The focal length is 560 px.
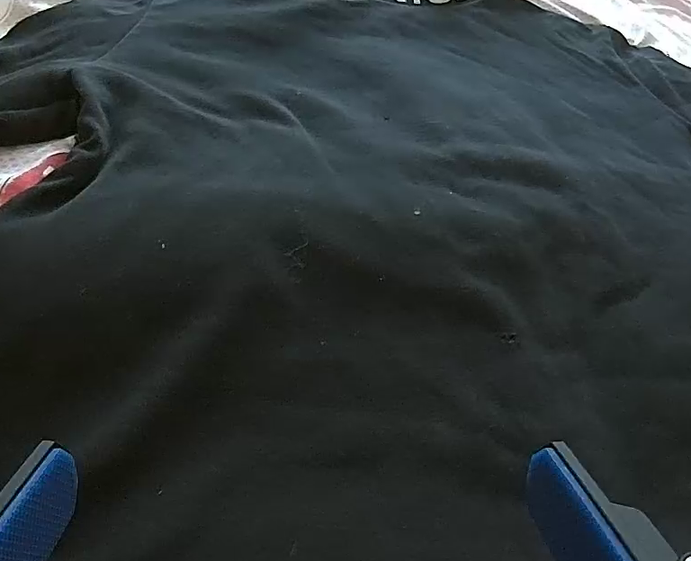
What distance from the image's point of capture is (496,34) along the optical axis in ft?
1.223

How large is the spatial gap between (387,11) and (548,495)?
352 mm

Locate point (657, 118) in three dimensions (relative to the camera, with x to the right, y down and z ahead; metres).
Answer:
(0.221, -0.115, 0.336)

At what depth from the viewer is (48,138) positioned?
229 mm

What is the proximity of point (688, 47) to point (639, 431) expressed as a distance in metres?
0.477

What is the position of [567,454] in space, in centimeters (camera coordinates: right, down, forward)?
(4.6, 3.5, 10.3)

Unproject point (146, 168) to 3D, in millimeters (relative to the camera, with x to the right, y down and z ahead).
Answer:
(-78, -45, 207)

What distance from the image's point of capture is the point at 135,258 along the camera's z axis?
0.171 metres

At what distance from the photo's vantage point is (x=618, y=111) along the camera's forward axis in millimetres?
337

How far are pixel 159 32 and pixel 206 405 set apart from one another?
0.241m

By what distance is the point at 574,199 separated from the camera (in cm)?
25.4

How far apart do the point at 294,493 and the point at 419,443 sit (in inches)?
1.64

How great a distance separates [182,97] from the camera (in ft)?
0.845

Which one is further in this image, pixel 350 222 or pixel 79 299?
pixel 350 222

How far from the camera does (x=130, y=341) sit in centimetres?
15.7

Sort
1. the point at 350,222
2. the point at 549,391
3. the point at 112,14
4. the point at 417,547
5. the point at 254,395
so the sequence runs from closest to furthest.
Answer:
1. the point at 417,547
2. the point at 254,395
3. the point at 549,391
4. the point at 350,222
5. the point at 112,14

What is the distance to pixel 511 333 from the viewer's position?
0.197 m

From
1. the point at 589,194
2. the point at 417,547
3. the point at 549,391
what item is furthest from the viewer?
the point at 589,194

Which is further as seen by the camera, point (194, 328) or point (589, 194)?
point (589, 194)

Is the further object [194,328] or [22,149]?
[22,149]

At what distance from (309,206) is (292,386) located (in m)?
0.073

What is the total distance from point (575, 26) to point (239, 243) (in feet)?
1.216

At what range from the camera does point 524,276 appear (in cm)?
21.5
